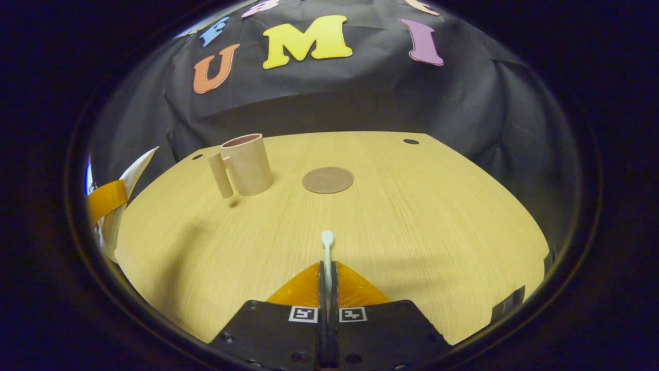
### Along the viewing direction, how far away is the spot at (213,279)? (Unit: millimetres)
124 millimetres

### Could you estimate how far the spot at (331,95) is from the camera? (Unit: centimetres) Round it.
51 centimetres

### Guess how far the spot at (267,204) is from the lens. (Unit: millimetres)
247 millimetres

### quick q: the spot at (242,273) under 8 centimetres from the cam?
no

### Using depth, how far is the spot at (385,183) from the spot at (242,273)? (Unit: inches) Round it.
10 inches

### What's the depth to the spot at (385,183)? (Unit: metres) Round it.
0.28 metres

